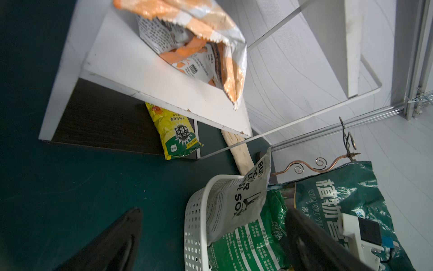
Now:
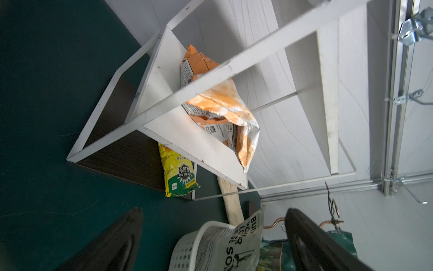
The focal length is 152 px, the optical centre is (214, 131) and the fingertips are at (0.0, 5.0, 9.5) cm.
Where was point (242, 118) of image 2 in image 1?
[218, 31]
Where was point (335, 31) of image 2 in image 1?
out of view
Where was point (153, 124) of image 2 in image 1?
[103, 68]
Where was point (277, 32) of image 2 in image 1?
out of view
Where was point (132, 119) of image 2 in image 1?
[63, 60]
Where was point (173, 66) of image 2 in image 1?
out of view
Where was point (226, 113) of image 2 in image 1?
[190, 22]
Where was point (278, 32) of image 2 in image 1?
out of view
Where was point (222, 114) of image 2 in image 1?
[182, 23]
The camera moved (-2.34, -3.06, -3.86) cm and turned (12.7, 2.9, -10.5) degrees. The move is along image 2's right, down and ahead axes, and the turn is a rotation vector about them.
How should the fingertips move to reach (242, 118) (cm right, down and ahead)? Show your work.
In image 1: (218, 31)
Lens distortion: small
Corrected for the turn = (218, 31) rotated by (-12.7, -2.9, 10.5) degrees = (224, 75)
Shift in y = 75 - 118 = -43 px
Pixels from centre = 75 - 131 = -56 px
Depth = (focal length * move down - pixels from centre * move ahead) / shift = (152 * (-3.06) - (-56) * (-3.86)) / (-43) = (-465.12 - 216.16) / (-43) = -681.28 / (-43) = 15.8 cm
Right of the camera ≈ 2.9 cm
Down from the camera ≈ -1.2 cm
From the fingertips = (right, down, depth) - fingertips = (2.9, -1.2, 15.8) - (0.0, 5.0, 9.5) = (2.9, -6.2, 6.3) cm
If I closed now, would that point be between the fingertips? no
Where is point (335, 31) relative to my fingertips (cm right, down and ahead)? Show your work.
In image 1: out of view, so can't triangulate
Depth ≈ 10.0 cm
Right of the camera ≈ 8.0 cm
Down from the camera ≈ -6.2 cm
From the fingertips = (right, down, depth) - fingertips = (8.0, -6.2, 10.0) - (0.0, 5.0, 9.5) = (8.0, -11.2, 0.5) cm
If I closed now, would that point be between the fingertips? no
